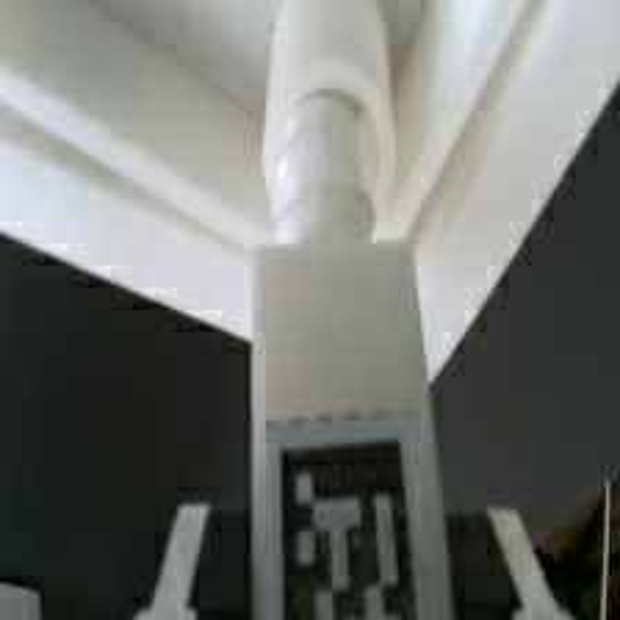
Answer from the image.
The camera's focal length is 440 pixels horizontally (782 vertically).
Comparing the surface at (150, 527) with the surface at (593, 538), the object at greater depth is the surface at (593, 538).
Along the camera's viewing axis, the surface at (499, 377) is 19.8 centimeters out.
Relative to the camera, the surface at (40, 253) sits at a depth of 16.5 centimeters.
In camera coordinates, the surface at (510, 388) has a depth of 20.2 centimeters.
Along the camera's viewing axis, the surface at (203, 399) is 20.6 centimeters out.
